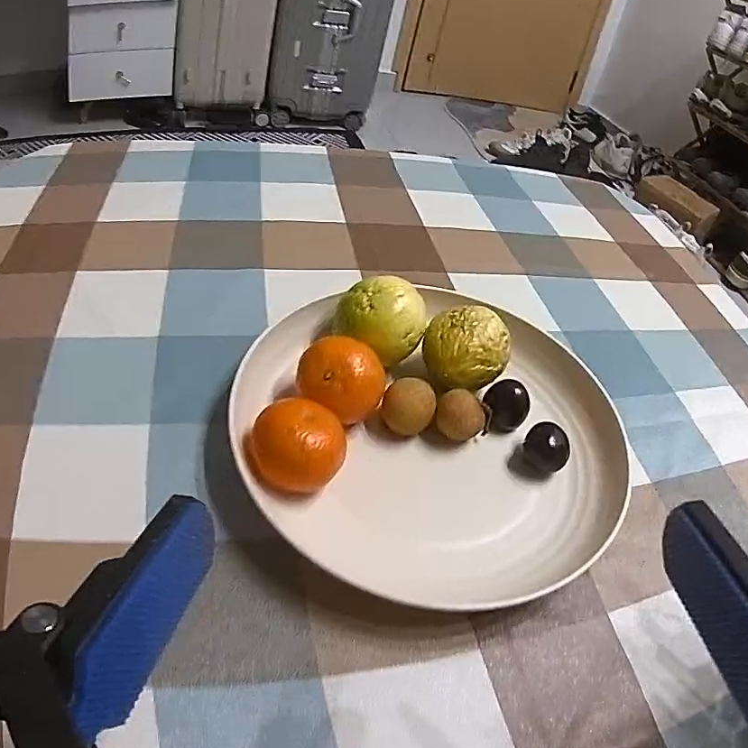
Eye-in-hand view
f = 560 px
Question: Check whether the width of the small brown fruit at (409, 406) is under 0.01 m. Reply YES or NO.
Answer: NO

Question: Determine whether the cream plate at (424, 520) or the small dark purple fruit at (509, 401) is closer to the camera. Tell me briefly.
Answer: Looks like the cream plate.

